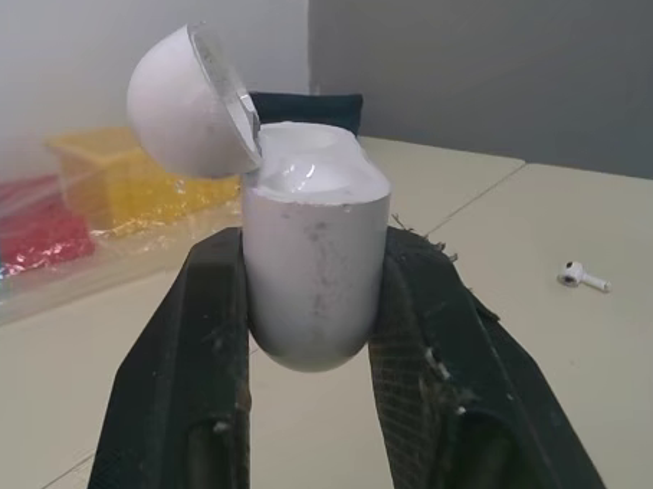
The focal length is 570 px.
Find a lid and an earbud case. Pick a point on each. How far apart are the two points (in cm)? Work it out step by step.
Lid: pixel (186, 120), depth ≈ 7.1 cm
Earbud case: pixel (314, 259), depth ≈ 7.4 cm
Offset across the image ≈ 2.4 cm
Depth offset = 7.4 - 7.1 = 0.3 cm
Distance = √(offset across the image² + depth offset²) = √(2.4² + 0.3²) = 2.4 cm
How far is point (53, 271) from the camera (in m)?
0.422
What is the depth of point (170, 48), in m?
0.073
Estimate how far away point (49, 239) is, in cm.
44.8
